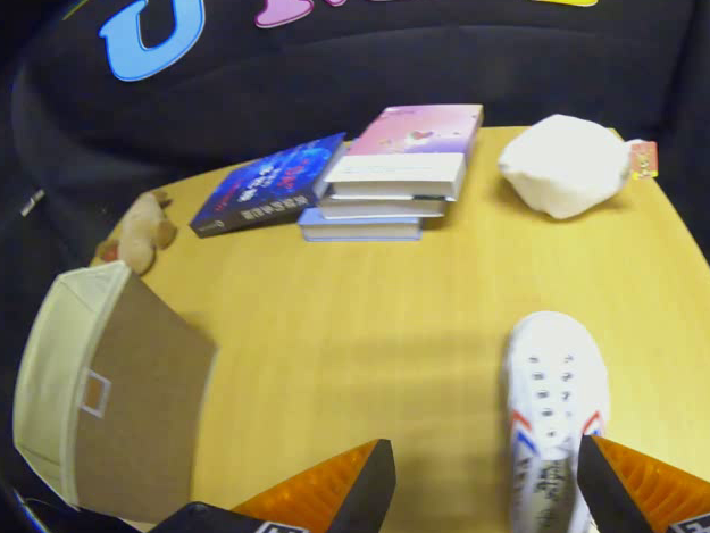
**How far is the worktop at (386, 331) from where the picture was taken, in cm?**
38.1

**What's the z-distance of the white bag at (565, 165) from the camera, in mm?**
362

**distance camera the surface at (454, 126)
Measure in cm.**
49.2

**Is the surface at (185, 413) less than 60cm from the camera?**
yes

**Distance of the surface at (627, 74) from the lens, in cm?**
55.2

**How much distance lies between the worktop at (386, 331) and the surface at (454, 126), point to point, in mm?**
343

